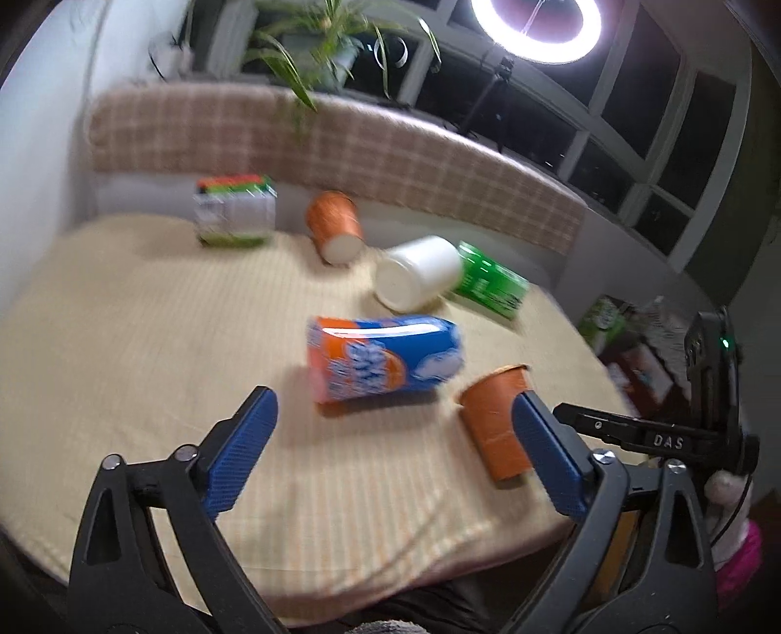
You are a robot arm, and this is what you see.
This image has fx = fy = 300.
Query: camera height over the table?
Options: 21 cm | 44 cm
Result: 21 cm
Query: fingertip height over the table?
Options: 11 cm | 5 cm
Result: 11 cm
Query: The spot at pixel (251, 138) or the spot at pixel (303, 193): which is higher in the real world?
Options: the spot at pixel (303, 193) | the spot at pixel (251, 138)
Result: the spot at pixel (251, 138)
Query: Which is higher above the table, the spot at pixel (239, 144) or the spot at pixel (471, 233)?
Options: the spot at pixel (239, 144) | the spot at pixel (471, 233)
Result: the spot at pixel (239, 144)
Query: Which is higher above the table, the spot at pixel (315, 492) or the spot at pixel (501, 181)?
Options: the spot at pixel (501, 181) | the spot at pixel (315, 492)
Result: the spot at pixel (501, 181)
